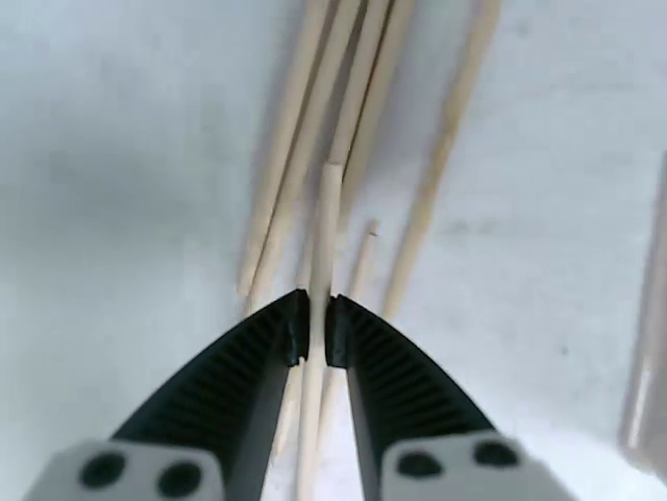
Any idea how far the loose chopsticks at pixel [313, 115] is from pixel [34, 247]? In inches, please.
3.7in.
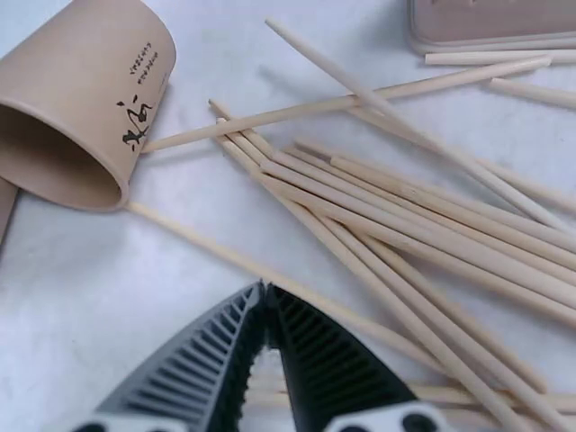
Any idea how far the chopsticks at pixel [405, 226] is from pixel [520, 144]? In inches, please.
2.4in.
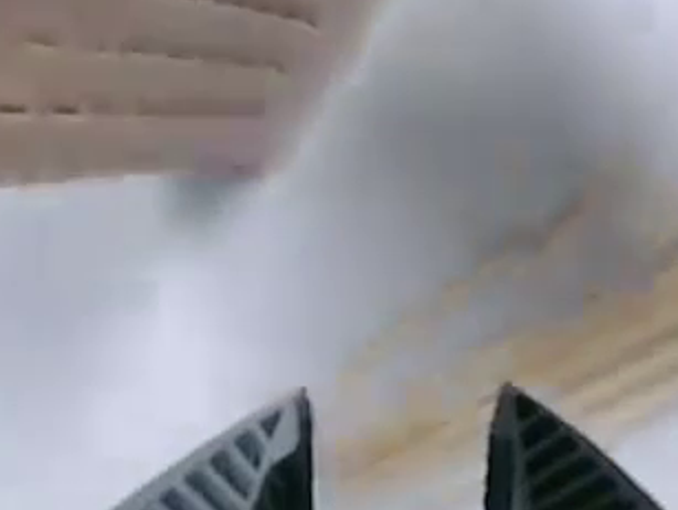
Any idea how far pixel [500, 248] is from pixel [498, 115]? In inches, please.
1.6in.
